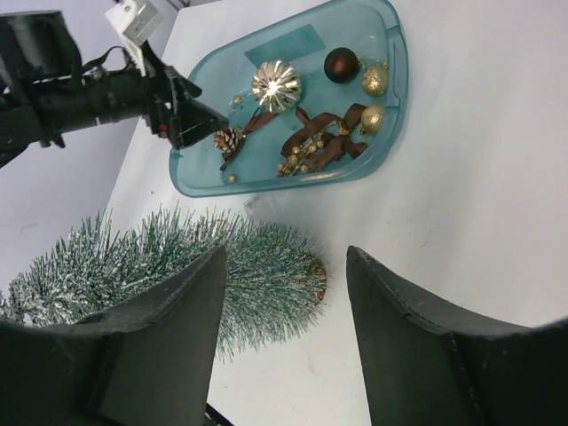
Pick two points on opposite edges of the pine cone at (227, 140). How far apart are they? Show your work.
Actual span ~ 4.0 cm
Edges: (214, 140), (238, 140)
Span in the image = 238 - 214 = 24 px
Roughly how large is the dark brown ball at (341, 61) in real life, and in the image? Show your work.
Actual span ~ 4.6 cm
Edges: (341, 47), (341, 82)
Span in the image = 82 - 47 = 35 px
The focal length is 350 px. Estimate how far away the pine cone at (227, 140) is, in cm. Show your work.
Depth = focal length * actual span / span in the image = 350 * 4.0 / 24 = 58.3 cm
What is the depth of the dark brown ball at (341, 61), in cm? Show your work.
Depth = focal length * actual span / span in the image = 350 * 4.6 / 35 = 46.0 cm
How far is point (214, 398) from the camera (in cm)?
50.7
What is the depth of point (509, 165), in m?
0.367
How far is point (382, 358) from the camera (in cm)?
9.3
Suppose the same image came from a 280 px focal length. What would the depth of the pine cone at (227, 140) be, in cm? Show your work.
Depth = focal length * actual span / span in the image = 280 * 4.0 / 24 = 46.7 cm
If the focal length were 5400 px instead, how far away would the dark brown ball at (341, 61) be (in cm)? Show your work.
Depth = focal length * actual span / span in the image = 5400 * 4.6 / 35 = 709.7 cm
